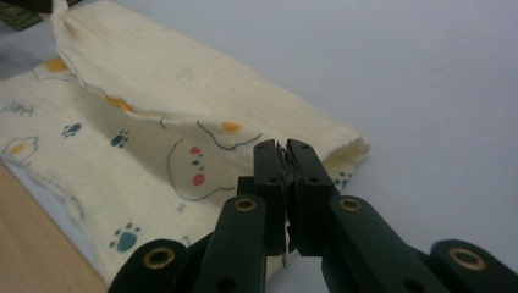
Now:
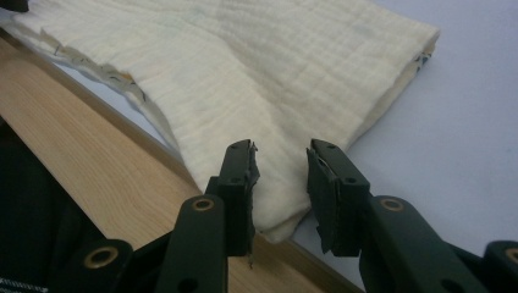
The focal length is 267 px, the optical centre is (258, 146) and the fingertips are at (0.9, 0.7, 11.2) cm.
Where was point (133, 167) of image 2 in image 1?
[71, 282]
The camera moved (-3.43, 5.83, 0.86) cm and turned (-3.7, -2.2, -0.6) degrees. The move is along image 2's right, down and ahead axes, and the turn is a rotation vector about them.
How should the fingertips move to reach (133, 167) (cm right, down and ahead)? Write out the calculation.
Match in image 1: (71, 282)
Lens distortion: small
Corrected for the turn = (71, 282) rotated by (3.7, 2.2, 0.6) degrees = (90, 256)
Parallax in y = 256 - 167 = 89 px
Pixels from centre = 256 - 146 = 110 px
Depth = (focal length · move down - pixels from centre · move ahead) / parallax = (267 · 5.83 - 110 · 0.86) / 89 = (1556.61 - 94.6) / 89 = 1462.01 / 89 = 16.4 cm
Right of the camera = (x - centre x) · depth / focal length = (133 - 258) · 16.4 / 267 = -7.7 cm
Down from the camera = (y - centre y) · depth / focal length = (167 - 146) · 16.4 / 267 = 1.3 cm
From the fingertips = (right, down, depth) - fingertips = (-7.7, 1.3, 16.4) - (0.9, 0.7, 11.2) = (-8.6, 0.6, 5.2) cm
Is that point where the fingertips would close? no
